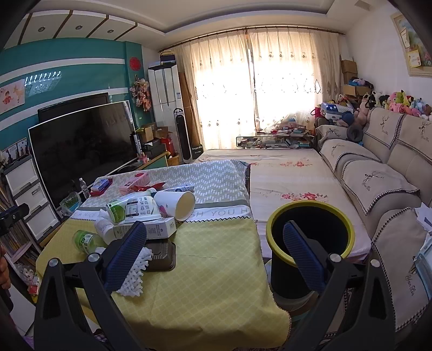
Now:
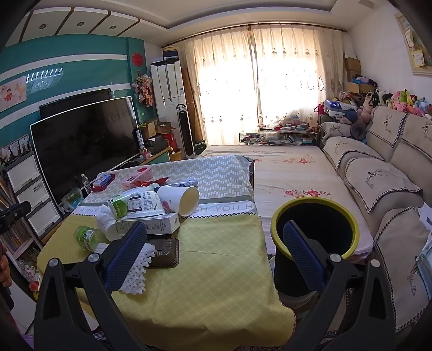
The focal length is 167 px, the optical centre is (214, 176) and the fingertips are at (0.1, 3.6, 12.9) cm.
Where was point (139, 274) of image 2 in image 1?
[137, 277]
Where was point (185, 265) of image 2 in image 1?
[181, 268]
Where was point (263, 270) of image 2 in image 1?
[257, 273]
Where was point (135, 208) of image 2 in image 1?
[132, 213]
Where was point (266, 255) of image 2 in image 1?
[260, 258]
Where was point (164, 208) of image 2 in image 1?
[161, 212]
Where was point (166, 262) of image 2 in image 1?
[163, 265]
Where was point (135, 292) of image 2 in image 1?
[133, 294]
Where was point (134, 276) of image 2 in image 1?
[131, 279]
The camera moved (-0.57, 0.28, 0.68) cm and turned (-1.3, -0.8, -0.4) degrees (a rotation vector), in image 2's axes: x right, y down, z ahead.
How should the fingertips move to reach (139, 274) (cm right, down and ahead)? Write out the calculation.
In image 1: (137, 277)
Lens distortion: too large to triangulate
Estimated depth ≈ 21.0 cm
Right of the camera ≈ -11.8 cm
Down from the camera ≈ 15.5 cm
Offset = (right, down, depth) - fingertips = (-11.8, 15.5, 21.0) - (0.1, 3.6, 12.9) = (-11.9, 11.9, 8.1) cm
Between the fingers? no
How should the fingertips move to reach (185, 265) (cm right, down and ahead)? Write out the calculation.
In image 1: (181, 268)
Lens distortion: too large to triangulate
Estimated depth ≈ 25.0 cm
Right of the camera ≈ -4.9 cm
Down from the camera ≈ 14.9 cm
Offset = (right, down, depth) - fingertips = (-4.9, 14.9, 25.0) - (0.1, 3.6, 12.9) = (-5.0, 11.3, 12.1) cm
Between the fingers? no
